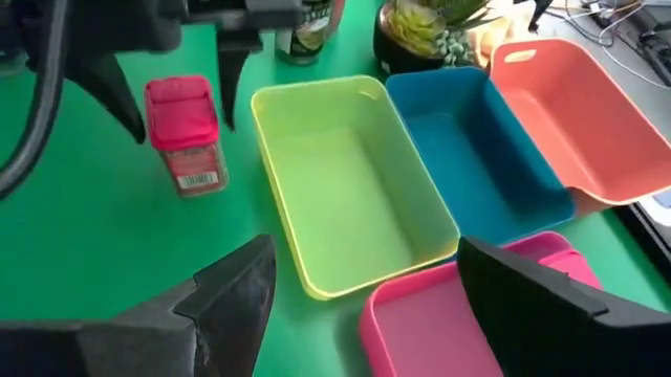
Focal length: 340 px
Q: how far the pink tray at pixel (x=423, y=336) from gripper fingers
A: approximately 0.217 m
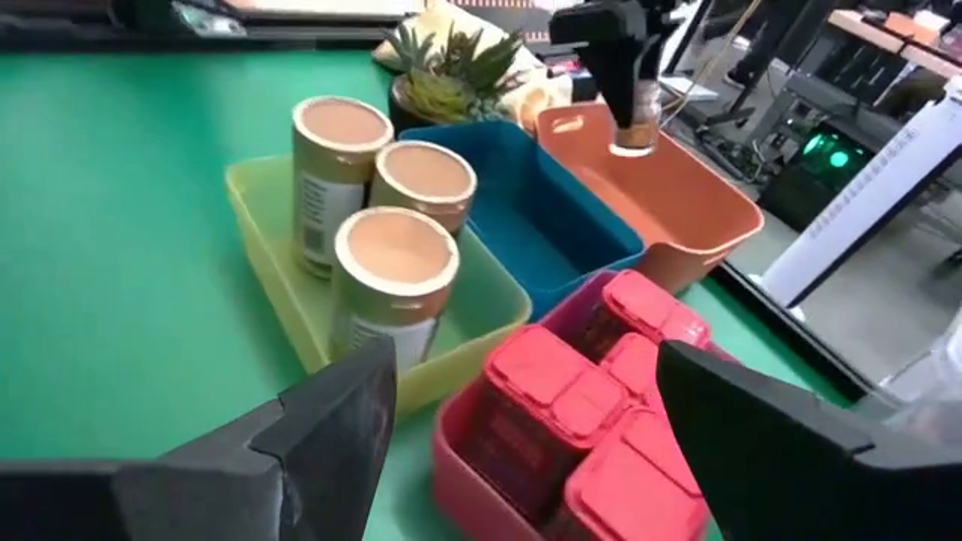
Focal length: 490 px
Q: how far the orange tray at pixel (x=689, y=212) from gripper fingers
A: approximately 0.431 m
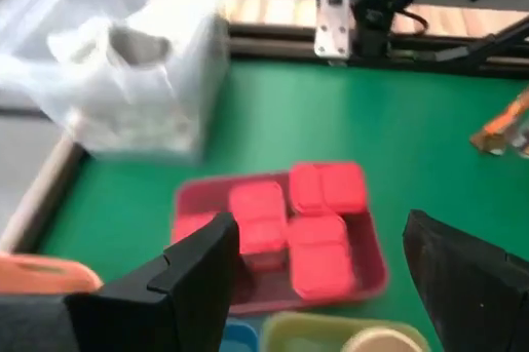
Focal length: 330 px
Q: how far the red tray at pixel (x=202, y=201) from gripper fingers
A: approximately 0.230 m
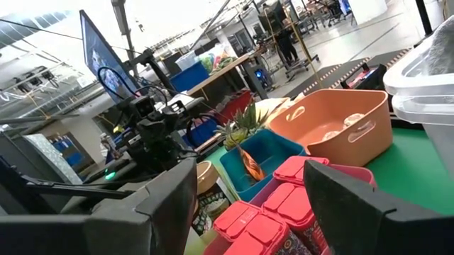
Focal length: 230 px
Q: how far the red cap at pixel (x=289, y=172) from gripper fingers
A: approximately 0.189 m
